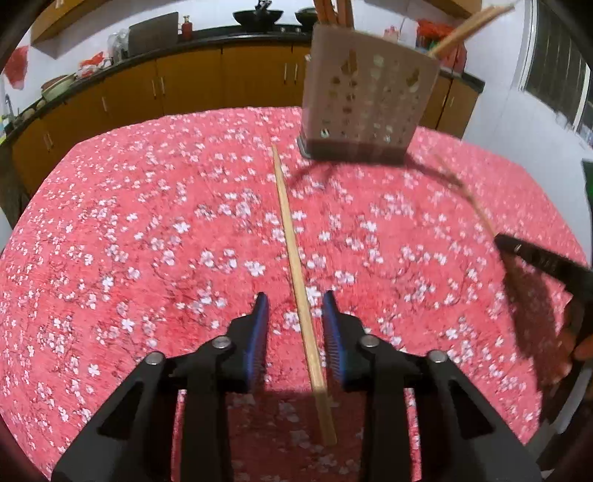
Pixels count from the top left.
**How far back from the lens is the red floral tablecloth located at (130, 241)?**
14.7 centimetres.

**How far from the camera would you say the perforated utensil holder located at (367, 100) is?**
18.4 centimetres.

**Next, the distance between the red floral tablecloth located at (130, 241) and the perforated utensil holder located at (367, 100).**
24.5 centimetres.

